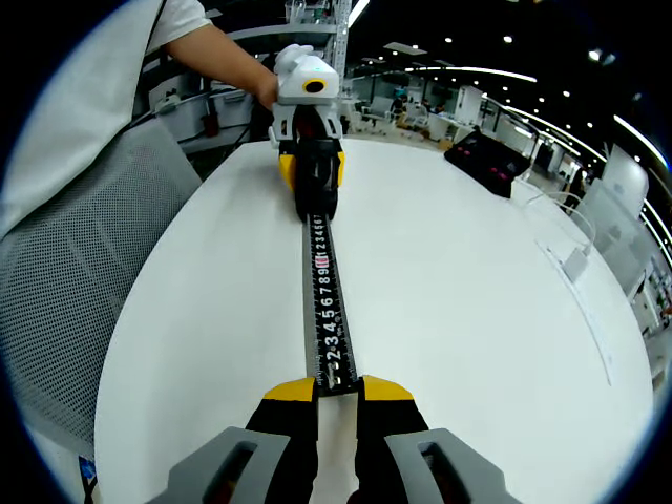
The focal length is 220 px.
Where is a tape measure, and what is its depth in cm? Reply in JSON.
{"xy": [332, 347], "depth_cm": 12.7}
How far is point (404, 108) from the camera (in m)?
4.04
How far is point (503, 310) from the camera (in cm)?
16.7
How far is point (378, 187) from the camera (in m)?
0.33
